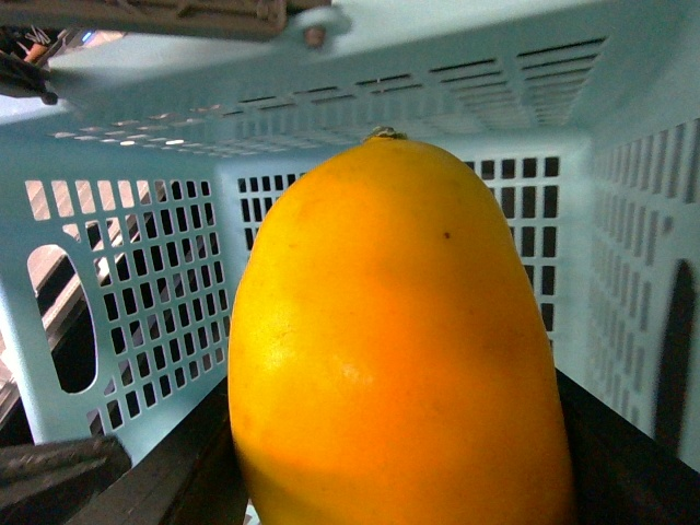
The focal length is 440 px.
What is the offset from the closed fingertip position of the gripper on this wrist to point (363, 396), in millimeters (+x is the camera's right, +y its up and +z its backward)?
(-6, 4, 38)

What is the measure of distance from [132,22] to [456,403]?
11.2 cm

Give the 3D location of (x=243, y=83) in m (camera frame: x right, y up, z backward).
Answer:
(-0.040, 0.069, -0.163)

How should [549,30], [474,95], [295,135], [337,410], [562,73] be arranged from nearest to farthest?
[337,410] → [549,30] → [562,73] → [474,95] → [295,135]

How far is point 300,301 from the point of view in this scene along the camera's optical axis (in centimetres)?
6.7

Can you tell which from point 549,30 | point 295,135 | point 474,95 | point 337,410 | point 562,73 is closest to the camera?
point 337,410

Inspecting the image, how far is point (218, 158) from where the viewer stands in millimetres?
374

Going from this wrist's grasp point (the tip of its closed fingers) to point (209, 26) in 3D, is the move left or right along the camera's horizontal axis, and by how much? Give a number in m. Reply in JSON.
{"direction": "left", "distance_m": 0.045}

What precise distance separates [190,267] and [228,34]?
28.2 cm

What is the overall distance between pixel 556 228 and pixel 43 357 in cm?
34.8

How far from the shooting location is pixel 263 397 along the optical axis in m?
0.069

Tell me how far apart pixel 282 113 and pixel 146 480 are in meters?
0.183

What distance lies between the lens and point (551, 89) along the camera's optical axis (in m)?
0.172

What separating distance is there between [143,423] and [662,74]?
38.1 cm

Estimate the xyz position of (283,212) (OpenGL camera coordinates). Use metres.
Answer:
(-0.012, 0.010, -0.076)

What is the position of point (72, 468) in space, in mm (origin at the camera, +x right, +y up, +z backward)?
(-70, -51, -109)

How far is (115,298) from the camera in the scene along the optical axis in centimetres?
31.6

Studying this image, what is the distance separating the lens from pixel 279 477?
67mm

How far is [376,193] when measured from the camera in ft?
0.230

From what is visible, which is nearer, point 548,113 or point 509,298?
point 509,298

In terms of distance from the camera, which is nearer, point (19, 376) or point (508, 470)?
point (508, 470)

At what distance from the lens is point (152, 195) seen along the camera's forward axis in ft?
1.108

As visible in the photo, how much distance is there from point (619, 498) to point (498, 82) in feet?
0.473

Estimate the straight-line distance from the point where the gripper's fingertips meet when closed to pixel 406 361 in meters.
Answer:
0.039

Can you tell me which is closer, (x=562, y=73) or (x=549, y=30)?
(x=549, y=30)

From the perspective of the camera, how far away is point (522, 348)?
2.71 inches

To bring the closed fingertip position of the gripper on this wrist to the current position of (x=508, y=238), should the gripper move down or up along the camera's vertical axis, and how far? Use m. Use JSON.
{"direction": "up", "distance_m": 0.028}
